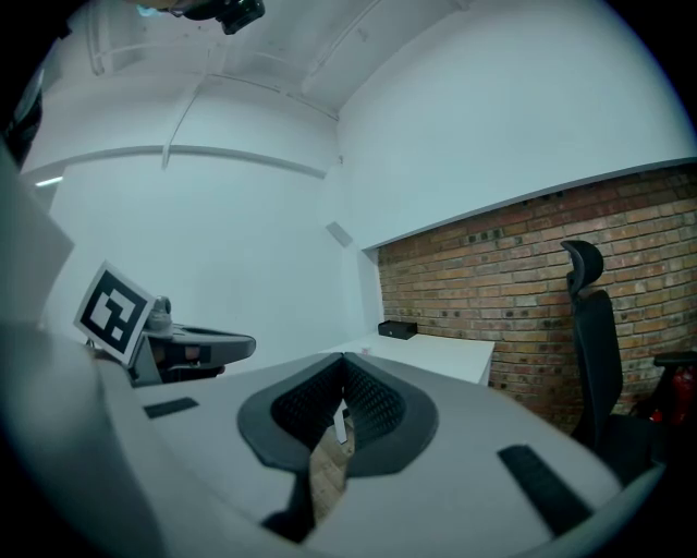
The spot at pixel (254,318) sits 918 mm from the camera.
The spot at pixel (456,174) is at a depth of 646 mm.
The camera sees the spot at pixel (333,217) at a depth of 1185 mm.
